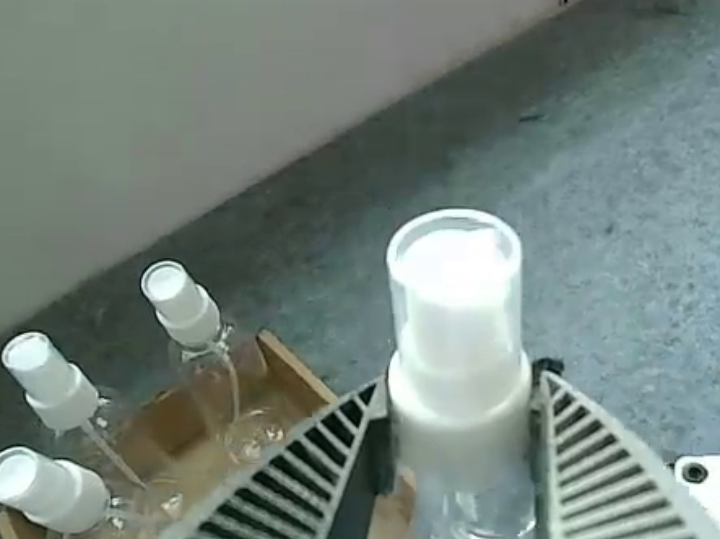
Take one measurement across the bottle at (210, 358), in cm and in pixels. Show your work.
True span ~ 3.6 cm
Edges: (180, 375), (251, 336)
Span in the image = sqrt((251 - 180)**2 + (375 - 336)**2) = 81 px
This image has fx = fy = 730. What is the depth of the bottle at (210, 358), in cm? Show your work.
Distance from the camera = focal length * true span / span in the image = 730 * 3.6 / 81 = 32.4 cm
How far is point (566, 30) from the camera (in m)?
0.663
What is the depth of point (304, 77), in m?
0.539
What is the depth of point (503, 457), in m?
0.130
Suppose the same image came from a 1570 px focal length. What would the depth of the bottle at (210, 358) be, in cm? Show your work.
Distance from the camera = focal length * true span / span in the image = 1570 * 3.6 / 81 = 69.8 cm
